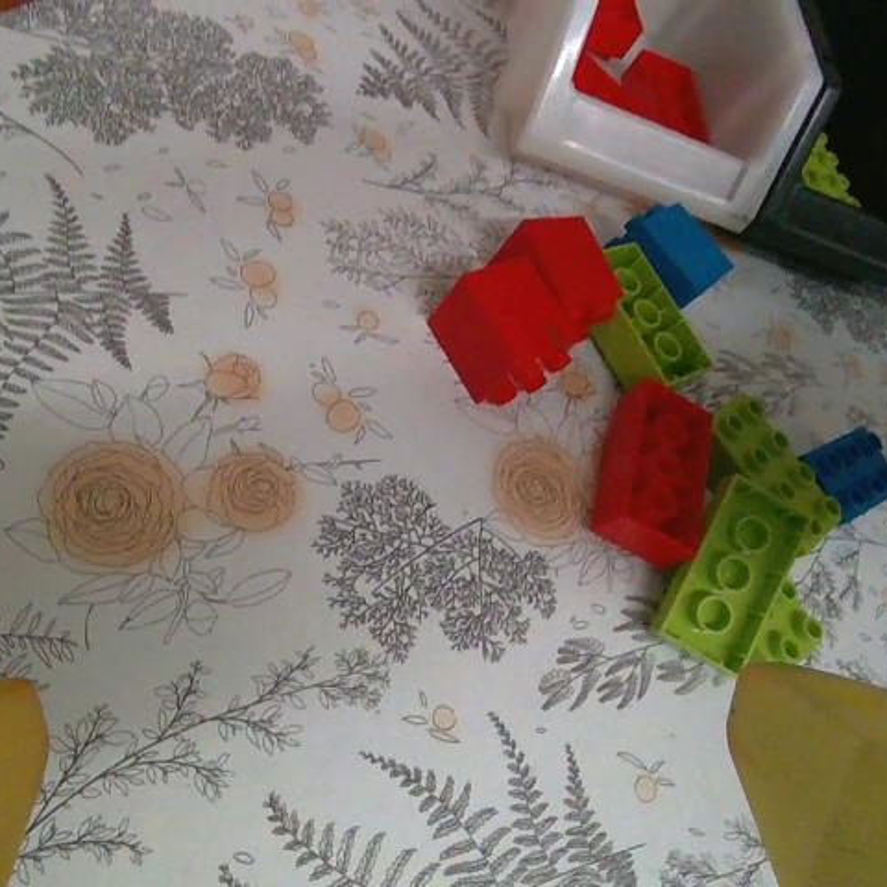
**If this photo were flipped top to bottom, which half would the blue lego at <852, 470> appear in, right or left?**
right

**Suppose the photo fades out column by column, beginning on the right. Is the blue lego at <852, 470> gone before the middle of the picture?**
yes

**If the camera wanted to lean toward the red plastic lego brick at <651, 494>, which way would it lean, right or left?**
right

**If the gripper and the green brick at <647, 340> were listed in the camera's left-to-right order, would the green brick at <647, 340> come first?**
no

